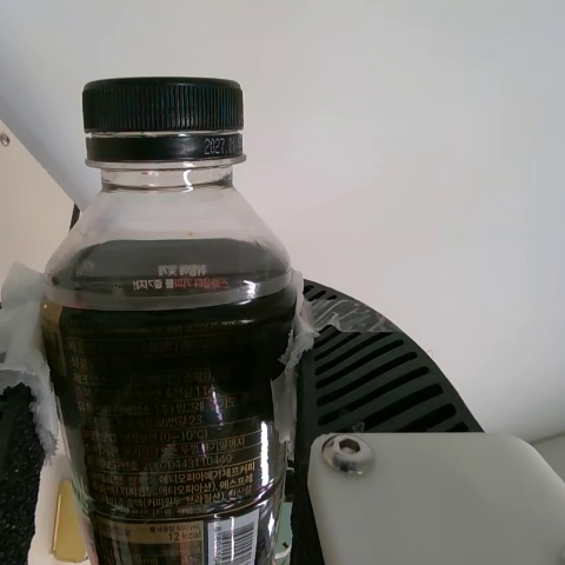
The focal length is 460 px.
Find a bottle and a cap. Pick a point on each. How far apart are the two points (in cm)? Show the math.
Bottle: at (168, 308), depth ≈ 8.8 cm
Cap: at (152, 118), depth ≈ 9.3 cm
Gap in the image plane ≈ 3.8 cm
Depth gap = 9.3 − 8.8 = 0.5 cm
Total distance = √(gap in the image plane² + depth gap²) = √(3.8² + 0.5²) = 3.8 cm
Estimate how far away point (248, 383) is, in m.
0.095
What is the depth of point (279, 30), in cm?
45.3
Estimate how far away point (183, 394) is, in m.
0.091
